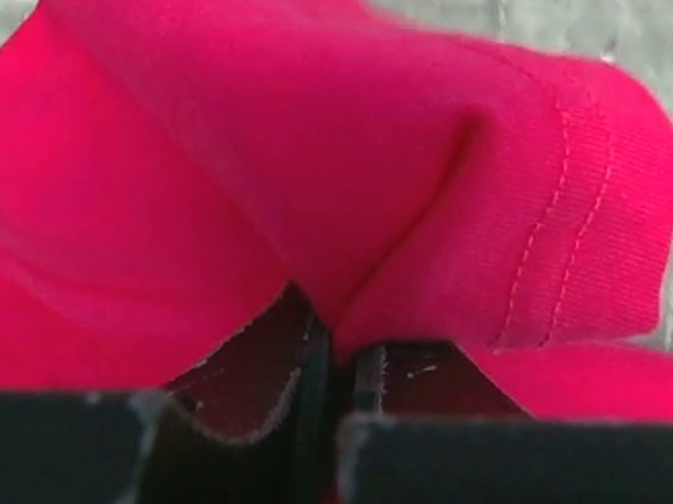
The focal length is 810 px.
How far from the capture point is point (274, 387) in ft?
0.275

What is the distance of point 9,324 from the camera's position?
0.738 ft

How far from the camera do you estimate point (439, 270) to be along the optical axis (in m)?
0.102

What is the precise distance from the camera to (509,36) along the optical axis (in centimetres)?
31.2

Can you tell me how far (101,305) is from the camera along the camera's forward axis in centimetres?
18.7

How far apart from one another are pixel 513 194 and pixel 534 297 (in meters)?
0.015

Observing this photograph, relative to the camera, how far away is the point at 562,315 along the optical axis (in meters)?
0.105

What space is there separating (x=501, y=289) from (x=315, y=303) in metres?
0.025

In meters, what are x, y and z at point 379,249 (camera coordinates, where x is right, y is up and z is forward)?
(0.006, 0.000, 0.109)

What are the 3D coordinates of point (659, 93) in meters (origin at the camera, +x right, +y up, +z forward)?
(0.144, 0.070, 0.344)

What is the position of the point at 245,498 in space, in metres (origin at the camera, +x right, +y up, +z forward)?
(-0.005, -0.015, 0.052)

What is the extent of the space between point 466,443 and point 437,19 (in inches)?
11.17

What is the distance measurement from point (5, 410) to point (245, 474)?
0.049 ft

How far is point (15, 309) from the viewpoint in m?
0.224

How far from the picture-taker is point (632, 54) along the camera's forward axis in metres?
0.336

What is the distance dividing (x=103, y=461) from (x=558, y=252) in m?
0.076

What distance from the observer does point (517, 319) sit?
0.344 ft
